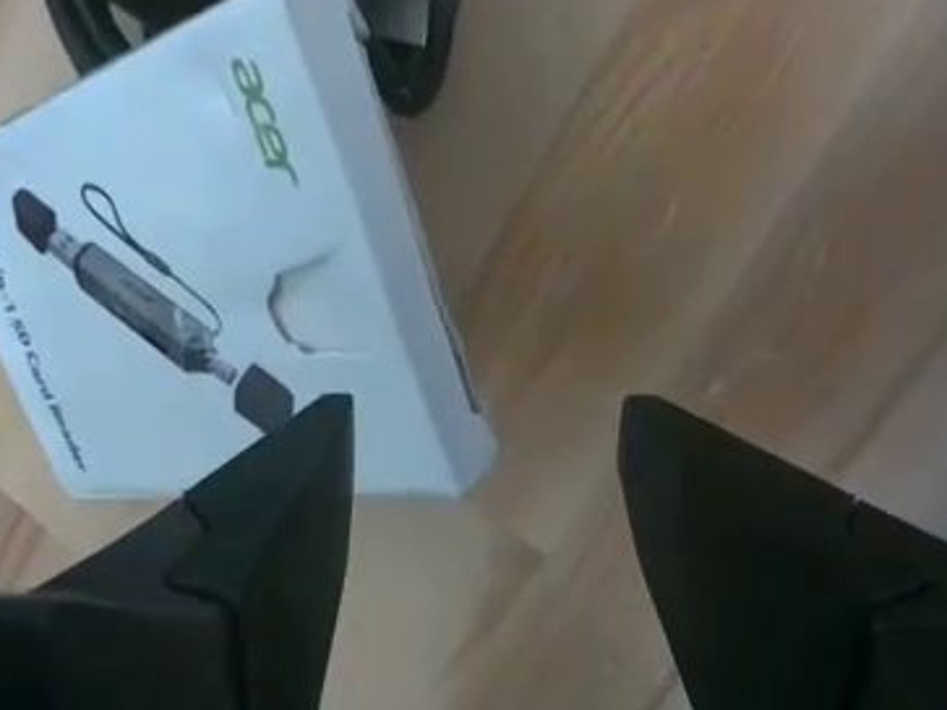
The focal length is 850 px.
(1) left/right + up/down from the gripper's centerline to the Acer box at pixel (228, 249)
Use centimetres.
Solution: left: 4.1 cm, then up: 1.1 cm
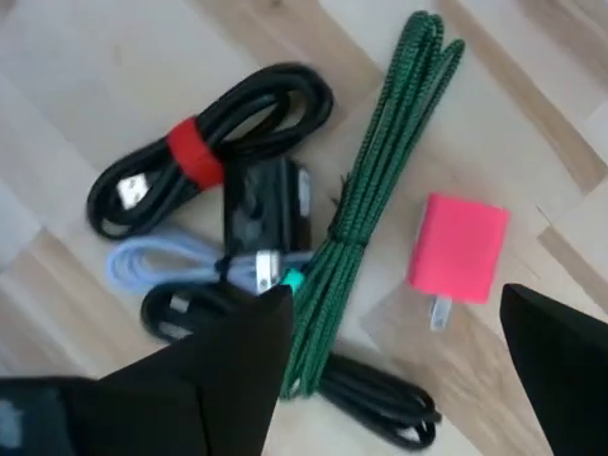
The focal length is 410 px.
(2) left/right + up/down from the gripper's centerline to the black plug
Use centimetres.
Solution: left: 5.2 cm, then up: 0.8 cm
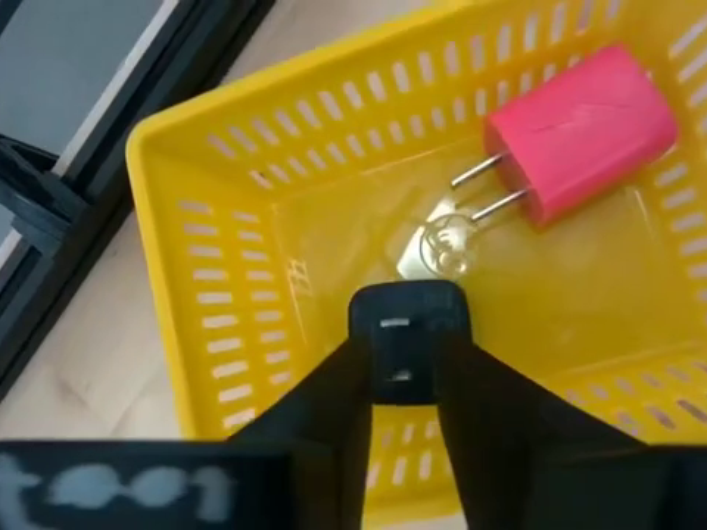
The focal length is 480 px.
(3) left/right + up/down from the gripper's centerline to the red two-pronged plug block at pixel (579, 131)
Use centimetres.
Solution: right: 4.5 cm, then up: 4.7 cm
